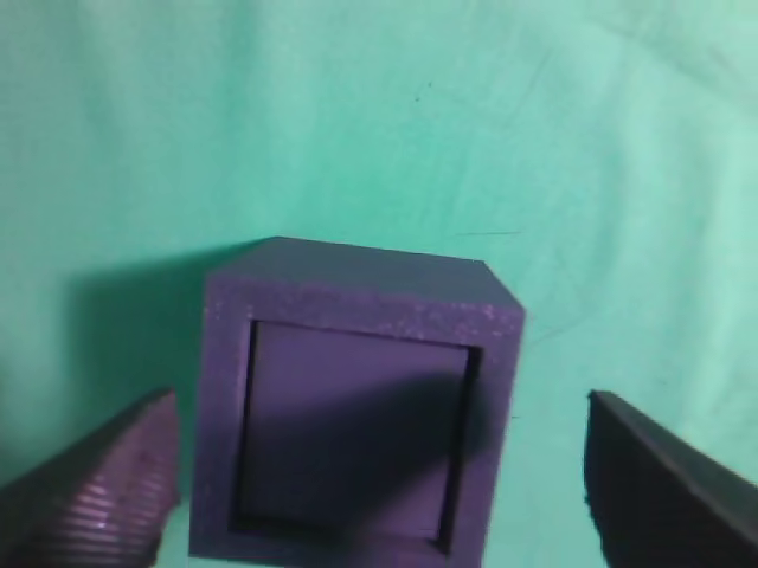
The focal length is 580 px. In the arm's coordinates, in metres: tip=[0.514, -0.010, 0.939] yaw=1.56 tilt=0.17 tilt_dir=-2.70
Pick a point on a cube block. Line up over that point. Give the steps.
Cube block: pixel (354, 432)
Going straight down, the gripper lands at: (383, 320)
Offset right in the image: about -0.008 m
Offset up in the image: about -0.034 m
Image right, in the arm's axes = (cos(yaw), sin(yaw)) = (cos(1.56), sin(1.56)) = (0.011, 1.000)
Image up, in the arm's axes = (-sin(yaw), cos(yaw)) = (-1.000, 0.011)
Move = offset right * image right + offset up * image up = -0.008 * (0.011, 1.000) + (-0.034) * (-1.000, 0.011) = (0.034, -0.008) m
Target = tip + move = (0.514, -0.010) + (0.034, -0.008) = (0.548, -0.018) m
Length of the move = sqrt(0.034^2 + (-0.008)^2) = 0.035 m
Lined up before the move (within 0.02 m)? 0.035 >= 0.02, so no
